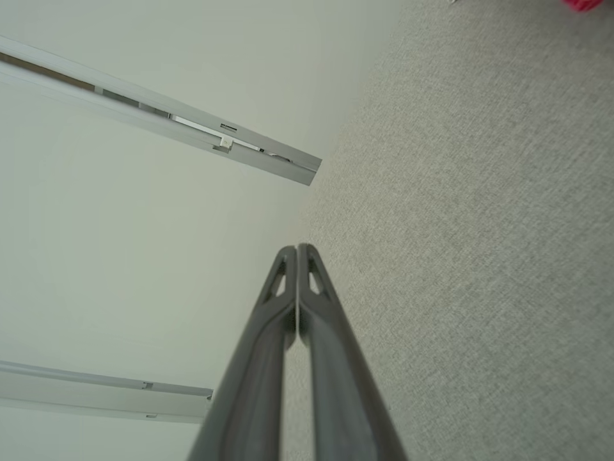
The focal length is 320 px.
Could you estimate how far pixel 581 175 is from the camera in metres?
0.14

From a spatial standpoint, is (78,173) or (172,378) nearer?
(78,173)

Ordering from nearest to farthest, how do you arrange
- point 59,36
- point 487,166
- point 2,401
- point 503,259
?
point 503,259, point 487,166, point 59,36, point 2,401

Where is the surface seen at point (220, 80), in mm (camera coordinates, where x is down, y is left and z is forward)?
(-304, 175, 625)

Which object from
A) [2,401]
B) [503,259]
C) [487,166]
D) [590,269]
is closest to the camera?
[590,269]

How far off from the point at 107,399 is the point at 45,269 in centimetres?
59.0

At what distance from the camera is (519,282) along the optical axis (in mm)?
152

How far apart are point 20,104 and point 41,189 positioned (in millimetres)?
193

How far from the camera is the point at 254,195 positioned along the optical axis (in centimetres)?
78.3

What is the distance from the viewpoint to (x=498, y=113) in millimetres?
186

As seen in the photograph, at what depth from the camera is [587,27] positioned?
15.3 cm

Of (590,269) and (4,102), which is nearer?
(590,269)

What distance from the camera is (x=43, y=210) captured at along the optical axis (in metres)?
0.70

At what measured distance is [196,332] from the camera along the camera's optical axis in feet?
3.40

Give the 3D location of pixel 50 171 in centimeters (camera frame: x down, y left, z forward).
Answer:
(-13.3, 57.4, 65.8)

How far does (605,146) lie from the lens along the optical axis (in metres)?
0.14

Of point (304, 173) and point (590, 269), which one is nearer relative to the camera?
point (590, 269)

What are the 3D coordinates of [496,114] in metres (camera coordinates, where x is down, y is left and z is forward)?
(-0.067, -0.109, 0.187)

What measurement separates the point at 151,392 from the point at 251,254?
769mm

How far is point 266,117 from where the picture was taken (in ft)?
2.24

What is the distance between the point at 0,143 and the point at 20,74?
16.9 centimetres

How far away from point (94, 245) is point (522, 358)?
36.00 inches

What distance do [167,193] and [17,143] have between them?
0.32m
